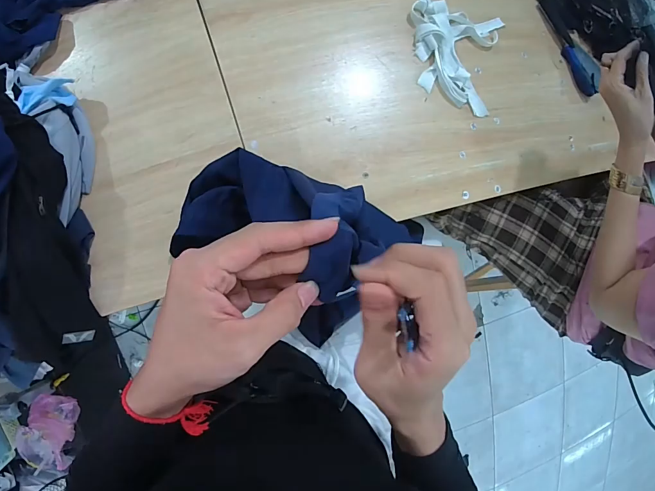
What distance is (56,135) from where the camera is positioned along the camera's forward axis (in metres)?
0.413

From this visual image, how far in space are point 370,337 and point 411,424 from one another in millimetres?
98

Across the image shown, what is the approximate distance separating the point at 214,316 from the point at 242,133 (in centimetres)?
34.9

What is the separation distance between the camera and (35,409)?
2.391 feet

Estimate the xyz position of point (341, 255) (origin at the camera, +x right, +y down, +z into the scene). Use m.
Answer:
(0.009, 0.007, 0.257)

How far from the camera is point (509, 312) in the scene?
1461mm

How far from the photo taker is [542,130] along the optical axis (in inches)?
23.04

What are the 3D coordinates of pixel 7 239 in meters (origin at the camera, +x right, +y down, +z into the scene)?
(-0.385, -0.020, 0.367)

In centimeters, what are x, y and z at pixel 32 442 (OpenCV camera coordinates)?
(-72.7, 48.2, 69.0)

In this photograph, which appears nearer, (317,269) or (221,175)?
(317,269)

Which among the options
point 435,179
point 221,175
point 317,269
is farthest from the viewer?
point 435,179

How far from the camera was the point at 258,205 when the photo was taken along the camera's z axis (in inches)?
16.41

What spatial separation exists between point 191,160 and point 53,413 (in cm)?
75.8

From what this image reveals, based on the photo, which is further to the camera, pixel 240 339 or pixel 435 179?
pixel 435 179

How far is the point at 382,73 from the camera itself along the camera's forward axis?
54.5 centimetres

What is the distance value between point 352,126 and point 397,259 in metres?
0.337

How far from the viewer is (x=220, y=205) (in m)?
0.463

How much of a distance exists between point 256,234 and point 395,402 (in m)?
0.150

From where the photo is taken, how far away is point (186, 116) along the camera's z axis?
509 mm

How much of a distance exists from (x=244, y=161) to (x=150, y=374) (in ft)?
0.868

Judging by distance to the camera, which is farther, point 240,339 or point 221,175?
point 221,175

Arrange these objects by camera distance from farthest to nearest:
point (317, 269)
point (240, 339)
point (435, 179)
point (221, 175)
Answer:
point (435, 179) > point (221, 175) > point (317, 269) > point (240, 339)

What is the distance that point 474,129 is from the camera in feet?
1.851
